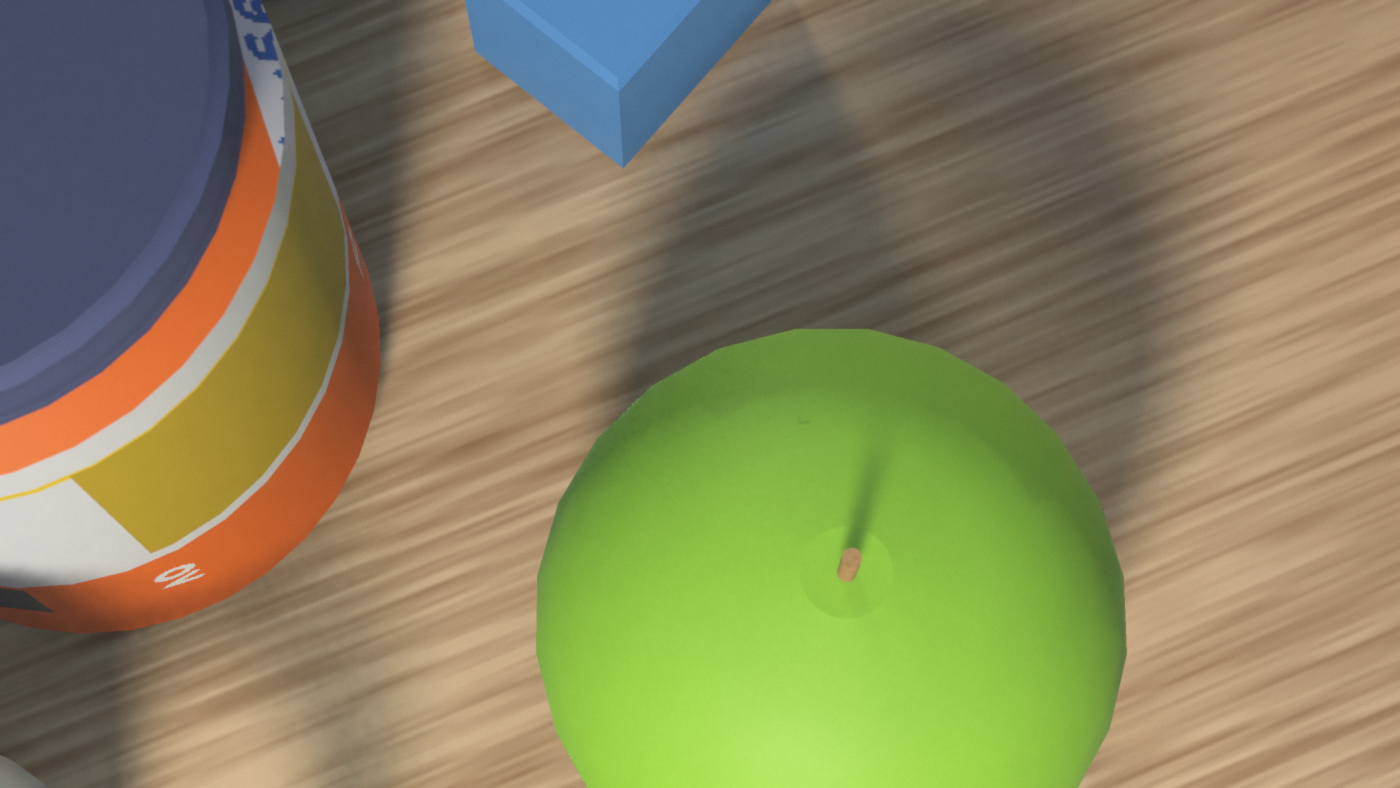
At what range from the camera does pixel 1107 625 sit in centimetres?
34.8

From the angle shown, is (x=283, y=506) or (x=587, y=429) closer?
(x=283, y=506)

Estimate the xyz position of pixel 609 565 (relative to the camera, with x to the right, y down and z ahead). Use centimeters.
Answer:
(-1.2, 2.3, 34.1)

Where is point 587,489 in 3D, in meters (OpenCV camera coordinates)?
(-0.015, 0.013, 0.353)

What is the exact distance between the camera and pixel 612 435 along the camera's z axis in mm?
357

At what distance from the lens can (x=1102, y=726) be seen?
0.353 metres

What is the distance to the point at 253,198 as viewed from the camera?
304mm

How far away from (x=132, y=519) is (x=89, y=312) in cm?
6.1

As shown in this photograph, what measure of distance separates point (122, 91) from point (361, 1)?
146 millimetres

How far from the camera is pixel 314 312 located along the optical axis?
1.130 feet

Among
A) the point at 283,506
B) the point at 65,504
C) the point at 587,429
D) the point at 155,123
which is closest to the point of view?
the point at 155,123

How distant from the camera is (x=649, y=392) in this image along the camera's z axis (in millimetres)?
362

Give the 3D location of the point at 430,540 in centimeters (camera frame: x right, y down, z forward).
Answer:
(-4.3, 2.3, 40.8)

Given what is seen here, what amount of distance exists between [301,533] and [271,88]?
0.107 meters

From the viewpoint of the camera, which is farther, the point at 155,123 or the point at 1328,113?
the point at 1328,113

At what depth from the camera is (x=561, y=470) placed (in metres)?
0.411

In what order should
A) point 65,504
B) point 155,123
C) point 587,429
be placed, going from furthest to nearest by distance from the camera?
1. point 587,429
2. point 65,504
3. point 155,123

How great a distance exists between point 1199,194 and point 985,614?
11.9 cm

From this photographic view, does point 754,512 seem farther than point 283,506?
No

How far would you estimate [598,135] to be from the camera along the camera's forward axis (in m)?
0.417

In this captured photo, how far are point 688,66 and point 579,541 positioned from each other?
0.322 feet

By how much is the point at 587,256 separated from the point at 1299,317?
0.116 metres

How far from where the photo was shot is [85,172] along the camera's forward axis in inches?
11.25
